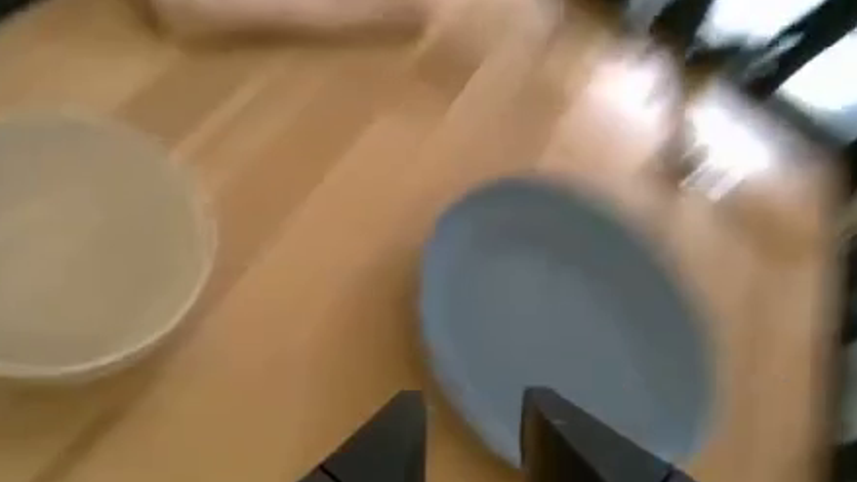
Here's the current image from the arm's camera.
Q: In photo terms, if a rope tied to the plate seen at column 572, row 334 is pulled leftwards, does the plate seen at column 572, row 334 move toward the centre or away from the centre?
A: toward the centre
Q: For the longest reach from an image edge to the plate seen at column 572, row 334, should the arm enter from the left or right edge?
A: left
Q: Should a centred tool travel towards or away from the right side of the frame to grab the bowl seen at column 36, row 242?
A: away from
